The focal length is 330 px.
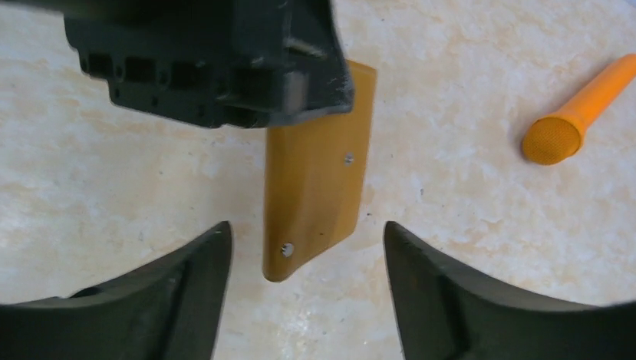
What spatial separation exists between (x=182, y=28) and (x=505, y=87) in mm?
393

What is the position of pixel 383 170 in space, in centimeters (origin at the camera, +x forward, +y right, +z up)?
(30.8, 6.0, 0.9)

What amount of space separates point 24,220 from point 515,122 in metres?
0.45

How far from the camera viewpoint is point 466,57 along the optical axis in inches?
14.33

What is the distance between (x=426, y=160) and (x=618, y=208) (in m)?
0.26

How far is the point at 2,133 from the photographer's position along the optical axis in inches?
9.00

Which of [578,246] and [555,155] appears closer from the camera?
[555,155]

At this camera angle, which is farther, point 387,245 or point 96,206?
point 96,206

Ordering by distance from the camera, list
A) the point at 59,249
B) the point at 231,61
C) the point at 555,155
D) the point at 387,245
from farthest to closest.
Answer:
the point at 555,155, the point at 59,249, the point at 387,245, the point at 231,61

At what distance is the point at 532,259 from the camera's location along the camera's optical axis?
1.103 feet

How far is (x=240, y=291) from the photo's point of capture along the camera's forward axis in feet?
0.83

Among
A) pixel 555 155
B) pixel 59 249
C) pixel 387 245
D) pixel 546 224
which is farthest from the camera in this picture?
pixel 546 224

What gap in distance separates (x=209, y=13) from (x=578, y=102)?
16.56 inches

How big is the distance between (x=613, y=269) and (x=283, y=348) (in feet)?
1.23

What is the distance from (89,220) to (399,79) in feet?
0.96

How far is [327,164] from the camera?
0.546ft

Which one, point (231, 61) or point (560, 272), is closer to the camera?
point (231, 61)

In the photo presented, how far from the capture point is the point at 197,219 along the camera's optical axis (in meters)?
0.25

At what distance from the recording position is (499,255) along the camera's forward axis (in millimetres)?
326

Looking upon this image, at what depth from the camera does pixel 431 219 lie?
0.31m

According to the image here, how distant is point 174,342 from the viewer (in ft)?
0.28

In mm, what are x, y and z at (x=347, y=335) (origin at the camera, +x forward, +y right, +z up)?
(269, 24, -126)

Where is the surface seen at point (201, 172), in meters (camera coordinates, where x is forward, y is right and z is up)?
(0.262, -0.092, 0.006)
